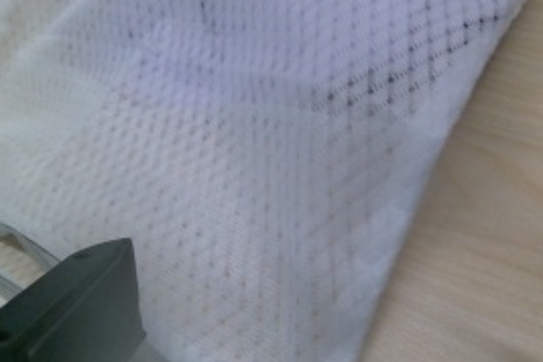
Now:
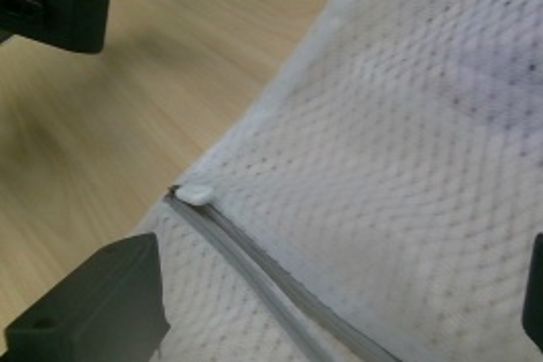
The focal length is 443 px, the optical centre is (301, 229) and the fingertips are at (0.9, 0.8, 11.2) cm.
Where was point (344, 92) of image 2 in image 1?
[11, 74]
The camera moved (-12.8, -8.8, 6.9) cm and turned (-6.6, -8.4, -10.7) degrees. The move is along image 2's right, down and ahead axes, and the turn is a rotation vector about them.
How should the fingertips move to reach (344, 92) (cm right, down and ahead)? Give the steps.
Same point in image 1: (11, 74)
Lens distortion: small
Corrected for the turn = (11, 74) rotated by (6.6, 8.4, 10.7) degrees = (120, -16)
Disparity in x = 120 - 344 = -224 px
Pixels from centre = 120 - 301 = -181 px
Depth = (focal length * move right - pixels from centre * move ahead) / disparity = (443 * (-12.8) - (-181) * 6.9) / (-224) = (-5670.4 - (-1248.9)) / (-224) = -4421.5 / (-224) = 19.7 cm
Right of the camera = (x - centre x) * depth / focal length = (344 - 301) * 19.7 / 443 = 1.9 cm
Down from the camera = (y - centre y) * depth / focal length = (92 - 229) * 19.7 / 443 = -6.1 cm
Offset = (right, down, depth) - fingertips = (1.9, -6.1, 19.7) - (0.9, 0.8, 11.2) = (1.0, -6.9, 8.5) cm
Between the fingers? no
